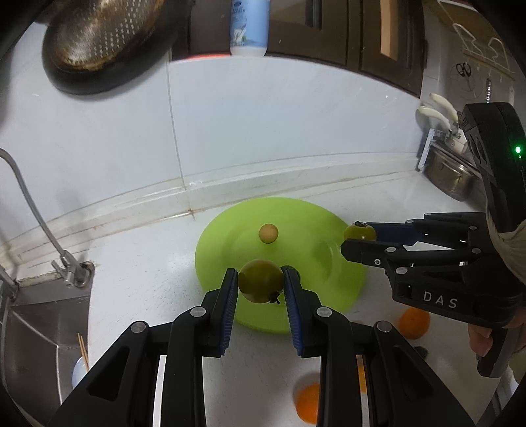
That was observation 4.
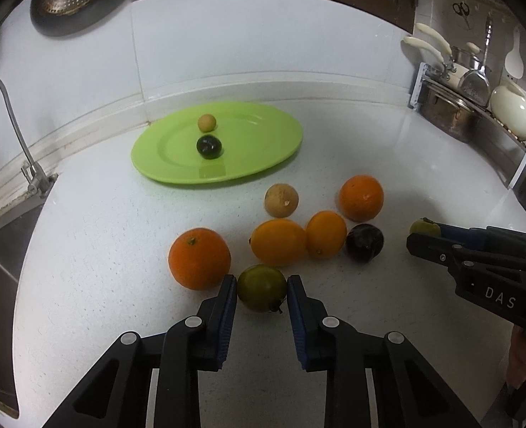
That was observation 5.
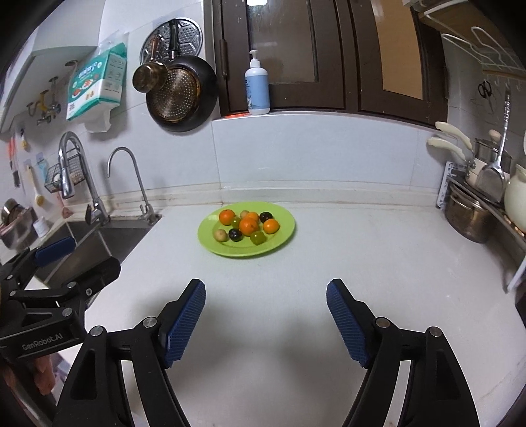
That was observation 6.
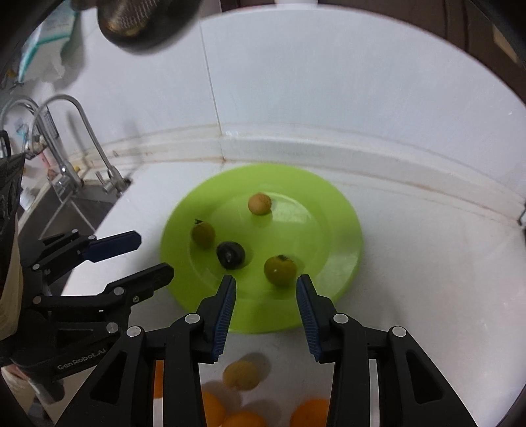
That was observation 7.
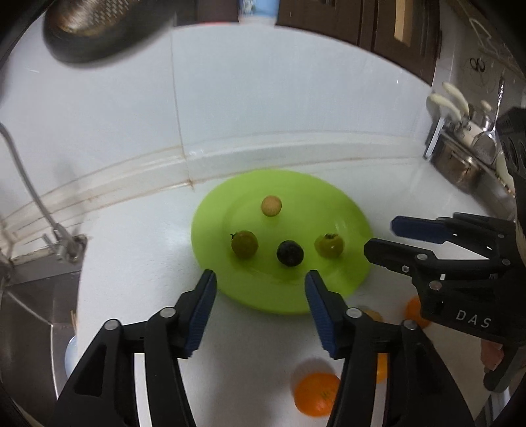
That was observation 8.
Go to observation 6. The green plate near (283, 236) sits 412 mm from the camera.
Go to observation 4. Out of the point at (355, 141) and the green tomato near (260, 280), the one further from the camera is the point at (355, 141).
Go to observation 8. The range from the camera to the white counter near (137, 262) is 208 mm.
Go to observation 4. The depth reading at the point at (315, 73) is 265 mm.
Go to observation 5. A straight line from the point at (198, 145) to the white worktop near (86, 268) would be 171 mm long.
